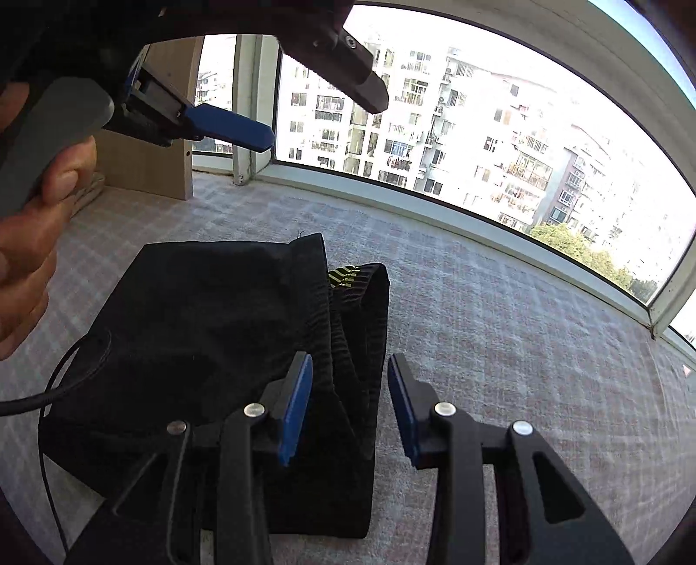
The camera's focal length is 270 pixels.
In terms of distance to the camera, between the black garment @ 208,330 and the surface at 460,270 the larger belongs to the surface at 460,270.
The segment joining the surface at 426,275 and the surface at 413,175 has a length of 20 centimetres.
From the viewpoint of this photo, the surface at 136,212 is 29 centimetres away.
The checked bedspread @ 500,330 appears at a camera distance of 22 centimetres.
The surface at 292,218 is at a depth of 30 centimetres.
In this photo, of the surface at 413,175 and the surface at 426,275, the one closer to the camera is the surface at 426,275.
